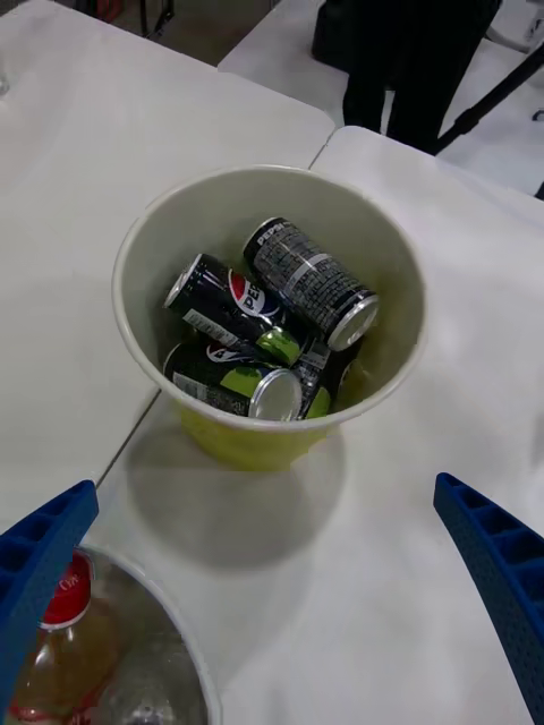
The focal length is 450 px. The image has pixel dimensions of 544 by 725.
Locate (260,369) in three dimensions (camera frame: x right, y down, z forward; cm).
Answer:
(-0.8, 0.4, 32.1)

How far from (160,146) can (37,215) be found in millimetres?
207

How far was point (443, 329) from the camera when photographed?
1.845 feet

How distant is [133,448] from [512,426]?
0.426 meters

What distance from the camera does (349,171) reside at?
673 millimetres

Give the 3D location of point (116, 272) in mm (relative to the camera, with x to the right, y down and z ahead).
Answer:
(-100, -60, 286)

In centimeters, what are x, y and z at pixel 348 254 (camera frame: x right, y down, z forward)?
(6.4, -9.1, 36.7)

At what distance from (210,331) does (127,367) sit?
207 mm

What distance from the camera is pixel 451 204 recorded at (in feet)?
2.171

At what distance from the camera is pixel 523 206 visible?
67.4 centimetres

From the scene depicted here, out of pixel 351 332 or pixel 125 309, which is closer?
pixel 125 309

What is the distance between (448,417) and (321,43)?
7.124 feet

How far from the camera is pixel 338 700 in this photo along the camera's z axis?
1.255 ft

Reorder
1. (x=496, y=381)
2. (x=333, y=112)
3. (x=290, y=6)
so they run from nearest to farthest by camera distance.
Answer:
(x=496, y=381) < (x=333, y=112) < (x=290, y=6)

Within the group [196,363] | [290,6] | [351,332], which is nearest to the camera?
[351,332]

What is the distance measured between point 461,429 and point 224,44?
2.340 m

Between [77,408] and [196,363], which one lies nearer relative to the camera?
[196,363]

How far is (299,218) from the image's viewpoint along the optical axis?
0.366 meters

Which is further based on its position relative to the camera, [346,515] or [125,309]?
[346,515]

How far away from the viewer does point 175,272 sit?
359 mm

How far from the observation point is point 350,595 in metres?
0.420

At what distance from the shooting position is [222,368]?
1.090 feet

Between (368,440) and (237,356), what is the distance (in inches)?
8.74
